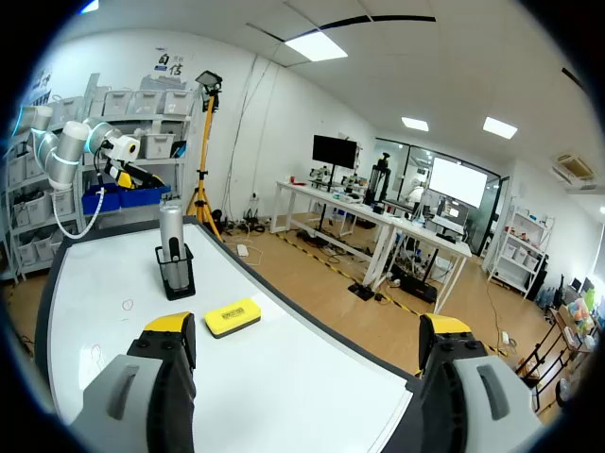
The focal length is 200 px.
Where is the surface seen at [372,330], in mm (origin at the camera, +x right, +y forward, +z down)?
(518, 1377, 791)

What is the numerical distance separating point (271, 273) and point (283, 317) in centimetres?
155.8

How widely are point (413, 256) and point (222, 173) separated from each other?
2.94 m

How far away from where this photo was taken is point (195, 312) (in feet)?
1.09

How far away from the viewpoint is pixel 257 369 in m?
0.26

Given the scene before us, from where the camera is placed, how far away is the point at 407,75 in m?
1.88

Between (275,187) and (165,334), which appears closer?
(165,334)

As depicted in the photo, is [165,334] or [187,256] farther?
[187,256]

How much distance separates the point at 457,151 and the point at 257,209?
17.829ft

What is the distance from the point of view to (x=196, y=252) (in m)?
0.54

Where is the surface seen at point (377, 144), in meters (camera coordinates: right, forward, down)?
(2.180, 5.512, -2.678)

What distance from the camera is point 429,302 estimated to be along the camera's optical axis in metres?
1.80

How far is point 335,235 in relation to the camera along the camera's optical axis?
10.799 ft

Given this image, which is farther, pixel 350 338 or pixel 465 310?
pixel 465 310

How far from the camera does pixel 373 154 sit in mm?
5655

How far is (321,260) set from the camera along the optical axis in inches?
92.44

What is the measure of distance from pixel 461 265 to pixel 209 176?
303.3 centimetres
